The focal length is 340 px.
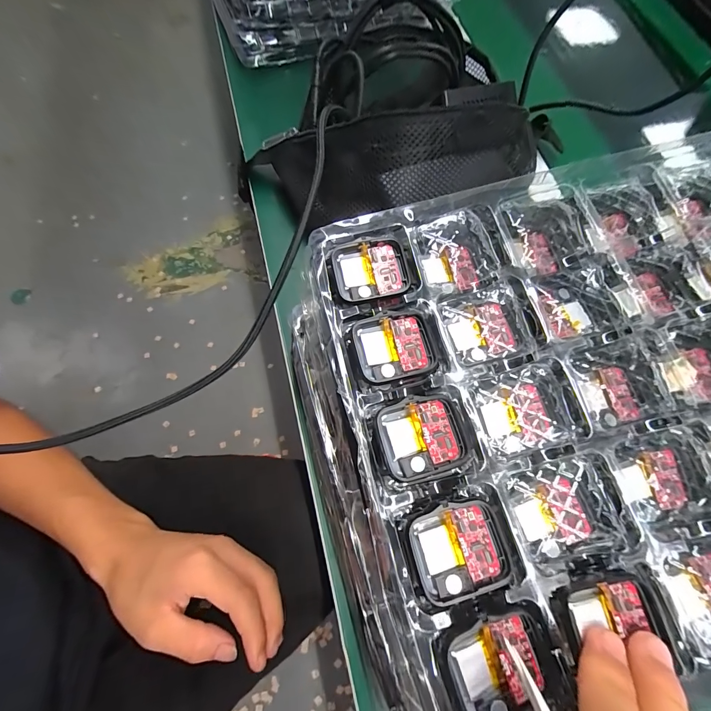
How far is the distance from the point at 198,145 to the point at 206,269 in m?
0.525

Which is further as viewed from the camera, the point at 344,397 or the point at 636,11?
the point at 636,11

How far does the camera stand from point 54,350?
3.313 feet

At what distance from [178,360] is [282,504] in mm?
829

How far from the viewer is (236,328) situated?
109.5 cm

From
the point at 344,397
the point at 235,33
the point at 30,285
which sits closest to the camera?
the point at 344,397

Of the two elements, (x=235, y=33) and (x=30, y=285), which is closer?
(x=235, y=33)

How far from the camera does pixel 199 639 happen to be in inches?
9.45

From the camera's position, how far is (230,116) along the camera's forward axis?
3.555ft

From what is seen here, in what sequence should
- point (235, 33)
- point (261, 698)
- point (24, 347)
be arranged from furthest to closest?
point (24, 347) > point (261, 698) > point (235, 33)

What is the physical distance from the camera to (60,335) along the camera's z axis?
3.377 ft

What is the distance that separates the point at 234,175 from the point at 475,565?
147.5 cm

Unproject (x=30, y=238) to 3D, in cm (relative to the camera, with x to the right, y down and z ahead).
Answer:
(-114.7, -41.4, 120.4)

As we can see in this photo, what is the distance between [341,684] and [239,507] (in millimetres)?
762

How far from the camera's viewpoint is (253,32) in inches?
15.86

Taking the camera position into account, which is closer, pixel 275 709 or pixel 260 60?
pixel 260 60

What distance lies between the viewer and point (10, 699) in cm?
24.7

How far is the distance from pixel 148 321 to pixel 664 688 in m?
1.223

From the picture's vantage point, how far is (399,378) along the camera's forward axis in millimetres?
180

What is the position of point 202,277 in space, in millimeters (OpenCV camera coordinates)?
(-506, -259, 1131)

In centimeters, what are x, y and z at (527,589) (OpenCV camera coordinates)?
(7.6, 10.3, 15.0)

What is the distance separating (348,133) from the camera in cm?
29.7

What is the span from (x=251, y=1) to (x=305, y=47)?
0.076 metres
